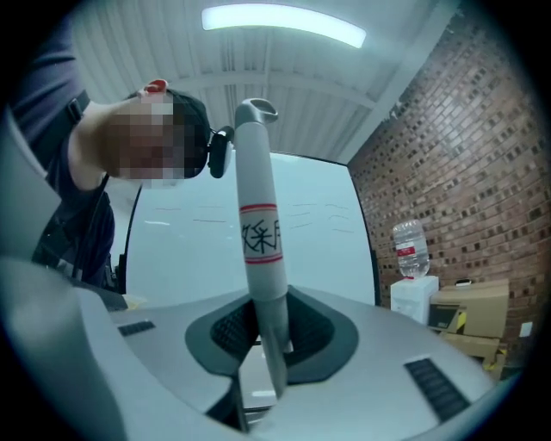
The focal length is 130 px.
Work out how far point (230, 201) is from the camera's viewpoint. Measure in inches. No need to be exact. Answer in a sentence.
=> From where the picture was taken, point (230, 201) is about 21 inches away.
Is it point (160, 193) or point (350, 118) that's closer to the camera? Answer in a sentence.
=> In the depth comparison of point (160, 193) and point (350, 118), the closer one is point (160, 193).
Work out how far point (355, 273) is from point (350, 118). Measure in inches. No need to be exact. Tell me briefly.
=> The distance of point (355, 273) from point (350, 118) is about 83 inches.
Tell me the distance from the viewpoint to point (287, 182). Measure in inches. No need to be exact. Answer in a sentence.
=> From where the picture was taken, point (287, 182) is about 25 inches away.
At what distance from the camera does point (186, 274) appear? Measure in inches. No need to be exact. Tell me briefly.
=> Point (186, 274) has a depth from the camera of 16 inches.
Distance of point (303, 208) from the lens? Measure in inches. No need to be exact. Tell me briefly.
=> The camera depth at point (303, 208) is 24 inches.
